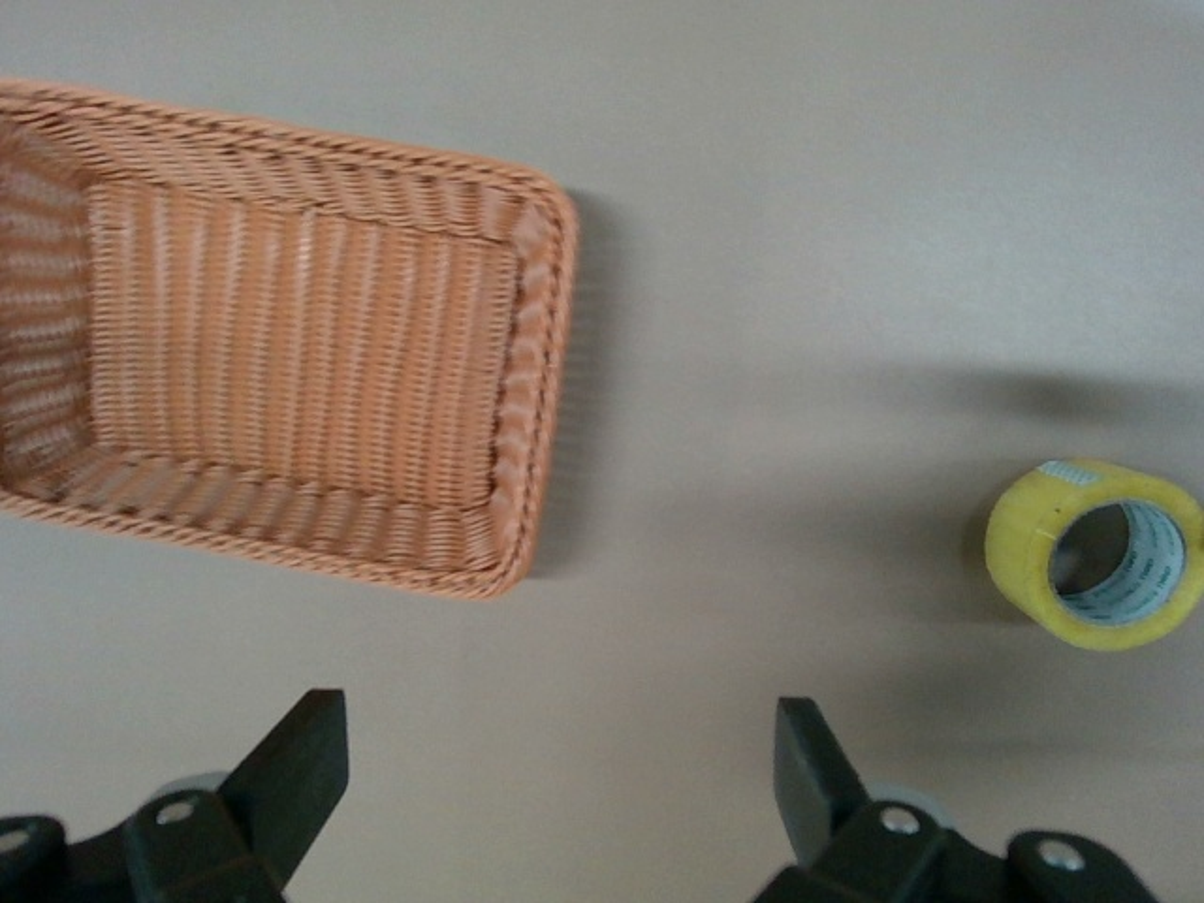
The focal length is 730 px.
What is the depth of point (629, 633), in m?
0.497
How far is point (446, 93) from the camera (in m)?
0.435
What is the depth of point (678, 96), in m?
0.431
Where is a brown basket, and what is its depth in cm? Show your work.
Position in the image: (537, 377)
Opposite edges: (228, 549), (299, 130)
Span in pixels = sqrt((299 - 228)^2 + (549 - 130)^2) = 425 px
True span ≈ 24.3 cm
Distance = focal length * true span / span in pixels = 730 * 24.3 / 425 = 41.7 cm
